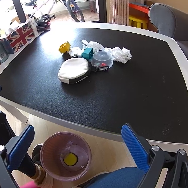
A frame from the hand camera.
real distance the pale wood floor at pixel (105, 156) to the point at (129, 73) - 19.1 inches
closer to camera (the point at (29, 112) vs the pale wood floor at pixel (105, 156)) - The point at (29, 112)
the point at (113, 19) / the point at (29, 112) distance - 57.1 inches
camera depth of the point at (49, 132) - 25.1 inches
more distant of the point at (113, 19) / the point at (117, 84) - The point at (113, 19)
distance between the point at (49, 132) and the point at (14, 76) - 18.4 inches
